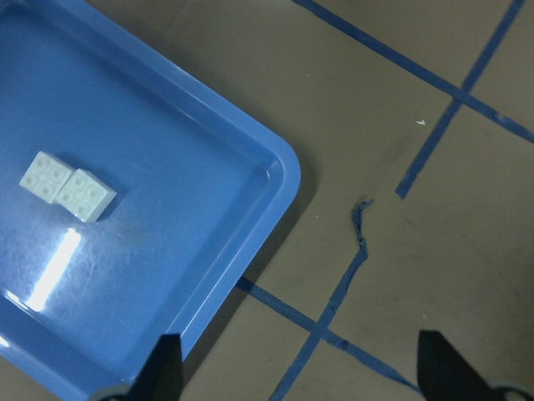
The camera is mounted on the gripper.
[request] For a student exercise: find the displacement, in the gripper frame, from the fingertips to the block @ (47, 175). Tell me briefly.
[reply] Approximately 19.5 centimeters left, 6.1 centimeters up and 16.6 centimeters forward.
